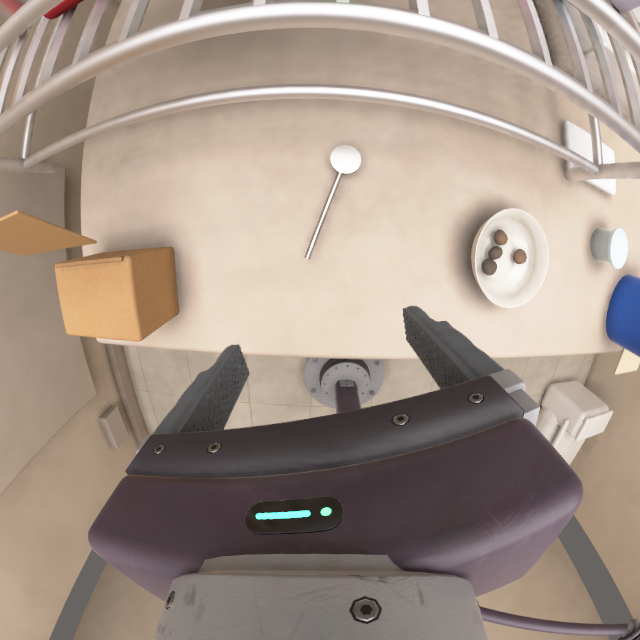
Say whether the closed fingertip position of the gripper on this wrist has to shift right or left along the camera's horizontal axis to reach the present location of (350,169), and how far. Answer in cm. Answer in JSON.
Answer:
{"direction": "right", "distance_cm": 3.9}

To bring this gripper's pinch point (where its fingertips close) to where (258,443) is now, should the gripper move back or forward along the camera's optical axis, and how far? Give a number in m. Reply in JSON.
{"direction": "back", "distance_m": 0.117}

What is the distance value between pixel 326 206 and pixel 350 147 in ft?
0.300

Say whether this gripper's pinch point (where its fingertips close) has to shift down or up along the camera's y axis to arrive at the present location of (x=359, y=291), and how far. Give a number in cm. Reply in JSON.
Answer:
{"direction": "up", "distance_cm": 5.7}

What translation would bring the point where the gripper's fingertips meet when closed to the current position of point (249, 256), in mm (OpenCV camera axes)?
(-103, -107, 204)

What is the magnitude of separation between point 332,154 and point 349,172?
0.034 m

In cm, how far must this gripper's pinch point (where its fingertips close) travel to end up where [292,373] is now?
111.2

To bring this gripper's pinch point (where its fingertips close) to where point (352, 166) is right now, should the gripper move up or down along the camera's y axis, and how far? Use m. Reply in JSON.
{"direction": "up", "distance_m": 0.223}

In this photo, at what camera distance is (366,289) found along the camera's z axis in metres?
0.405

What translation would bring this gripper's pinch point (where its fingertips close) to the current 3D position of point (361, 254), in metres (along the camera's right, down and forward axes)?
(0.057, -0.108, 0.203)

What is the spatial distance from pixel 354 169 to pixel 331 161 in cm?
3.3

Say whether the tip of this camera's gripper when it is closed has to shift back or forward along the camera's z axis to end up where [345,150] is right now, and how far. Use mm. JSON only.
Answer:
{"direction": "forward", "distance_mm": 147}

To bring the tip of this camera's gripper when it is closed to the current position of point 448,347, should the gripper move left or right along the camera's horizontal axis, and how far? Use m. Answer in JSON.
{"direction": "right", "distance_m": 0.054}

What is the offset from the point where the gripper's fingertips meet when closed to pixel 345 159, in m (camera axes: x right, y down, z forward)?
(0.032, -0.231, 0.150)

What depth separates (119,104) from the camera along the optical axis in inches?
11.54

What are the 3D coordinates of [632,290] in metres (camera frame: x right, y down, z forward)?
(0.689, -0.065, 0.338)

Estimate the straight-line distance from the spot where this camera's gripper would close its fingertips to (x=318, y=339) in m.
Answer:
0.246

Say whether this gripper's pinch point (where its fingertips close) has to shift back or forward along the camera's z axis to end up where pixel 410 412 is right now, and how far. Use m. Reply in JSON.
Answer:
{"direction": "back", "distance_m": 0.119}

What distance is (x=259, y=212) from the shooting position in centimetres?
36.9

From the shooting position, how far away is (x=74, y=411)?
0.802 m
